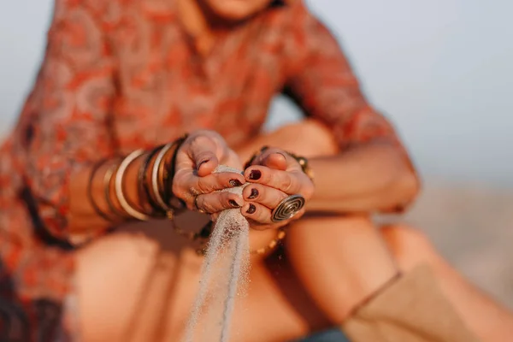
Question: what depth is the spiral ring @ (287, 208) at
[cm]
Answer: 81.7 centimetres or so.

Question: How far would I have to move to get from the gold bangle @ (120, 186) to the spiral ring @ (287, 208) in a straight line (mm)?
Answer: Straight line: 223 millimetres.

